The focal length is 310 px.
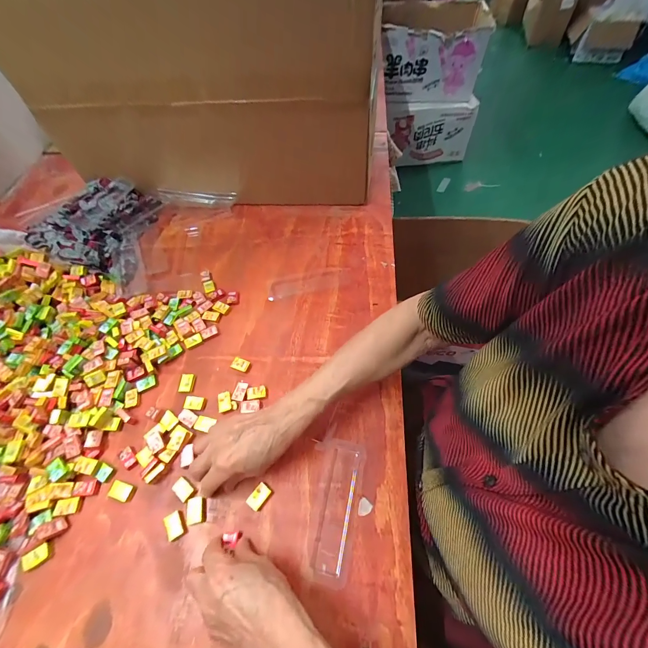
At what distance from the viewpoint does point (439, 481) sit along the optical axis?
0.318m

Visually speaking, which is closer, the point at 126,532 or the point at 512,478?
the point at 512,478

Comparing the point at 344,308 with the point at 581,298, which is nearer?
the point at 581,298

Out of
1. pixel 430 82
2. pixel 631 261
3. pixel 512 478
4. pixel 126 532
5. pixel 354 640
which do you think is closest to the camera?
pixel 631 261

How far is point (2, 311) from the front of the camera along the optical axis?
512mm

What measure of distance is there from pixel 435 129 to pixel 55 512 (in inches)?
85.93

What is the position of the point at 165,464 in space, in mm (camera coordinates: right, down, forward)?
(-195, 173, 382)

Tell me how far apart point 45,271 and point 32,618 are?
0.472 metres

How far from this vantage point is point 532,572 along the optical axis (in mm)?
206

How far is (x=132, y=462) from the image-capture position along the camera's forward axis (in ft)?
1.285

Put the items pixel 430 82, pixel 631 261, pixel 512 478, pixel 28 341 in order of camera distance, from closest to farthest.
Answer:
pixel 631 261 < pixel 512 478 < pixel 28 341 < pixel 430 82

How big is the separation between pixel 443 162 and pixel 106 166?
1.874m

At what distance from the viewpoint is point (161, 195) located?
2.126 ft

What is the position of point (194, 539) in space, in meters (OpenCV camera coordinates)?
(-0.146, 0.242, 0.350)

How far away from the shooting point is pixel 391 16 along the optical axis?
5.198 ft

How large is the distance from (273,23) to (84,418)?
591 millimetres

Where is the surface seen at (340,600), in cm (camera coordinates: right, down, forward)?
(1.6, 27.3, 30.8)

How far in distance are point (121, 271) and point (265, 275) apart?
26.4 cm

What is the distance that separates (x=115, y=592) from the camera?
327 mm

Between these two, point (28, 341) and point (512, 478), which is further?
point (28, 341)

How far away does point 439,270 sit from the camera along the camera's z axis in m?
1.105

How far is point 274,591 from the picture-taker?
0.266m

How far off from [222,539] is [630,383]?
1.261 ft
